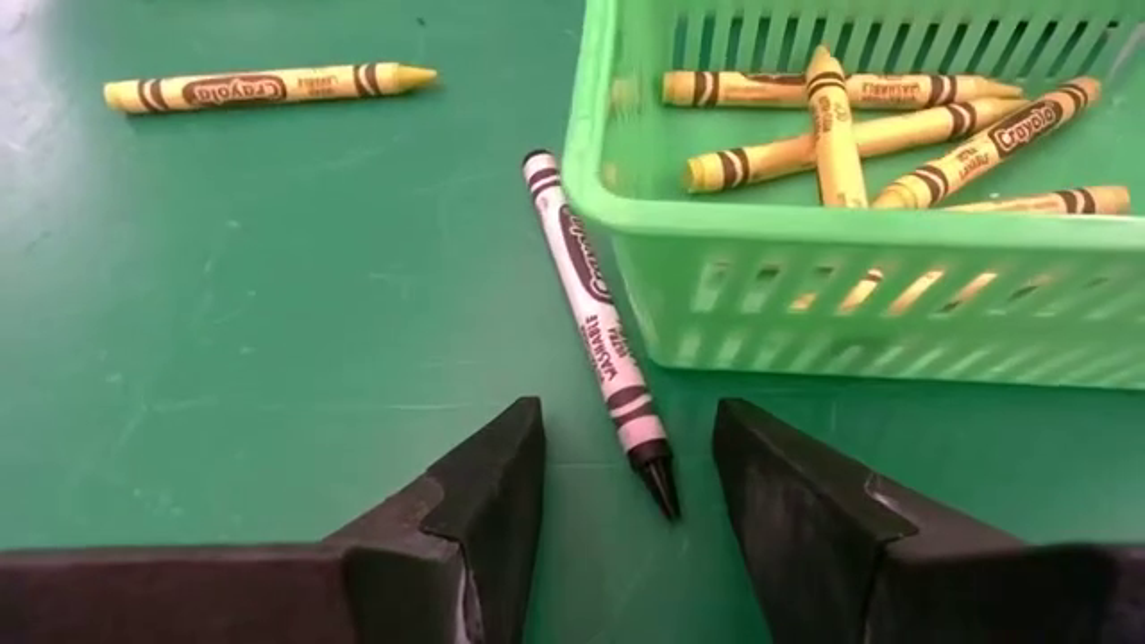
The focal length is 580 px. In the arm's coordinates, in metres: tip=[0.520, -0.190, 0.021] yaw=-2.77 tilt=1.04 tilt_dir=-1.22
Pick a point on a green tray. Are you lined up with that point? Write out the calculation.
Green tray: at (725, 253)
Going straight down, the gripper lands at: (631, 429)
Offset right in the image ≈ 0.009 m
Offset up in the image ≈ 0.001 m
Image right, in the arm's axes = (cos(yaw), sin(yaw)) = (cos(-2.77), sin(-2.77)) = (-0.932, -0.363)
Image up, in the arm's axes = (-sin(yaw), cos(yaw)) = (0.363, -0.932)
Move = offset right × image right + offset up × image up = 0.009 × (-0.932, -0.363) + 0.001 × (0.363, -0.932) = (-0.008, -0.004) m
Goal = tip + move = (0.520, -0.190) + (-0.008, -0.004) = (0.512, -0.194) m
Distance to move = √((-0.008)² + (-0.004)²) = 0.009 m
Lined up (within 0.02 m)? 0.009 < 0.02, so yes
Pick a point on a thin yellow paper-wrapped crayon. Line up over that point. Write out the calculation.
Thin yellow paper-wrapped crayon: at (729, 169)
Going straight down, the gripper lands at: (631, 429)
Offset right in the image ≈ 0.025 m
Offset up in the image ≈ 0.060 m
Image right, in the arm's axes = (cos(yaw), sin(yaw)) = (cos(-2.77), sin(-2.77)) = (-0.932, -0.363)
Image up, in the arm's axes = (-sin(yaw), cos(yaw)) = (0.363, -0.932)
Move = offset right × image right + offset up × image up = 0.025 × (-0.932, -0.363) + 0.060 × (0.363, -0.932) = (-0.002, -0.065) m
Goal = tip + move = (0.520, -0.190) + (-0.002, -0.065) = (0.518, -0.255) m
Distance to move = √((-0.002)² + (-0.065)²) = 0.065 m
Lined up before the move (within 0.02 m)? 0.065 ≥ 0.02, so no
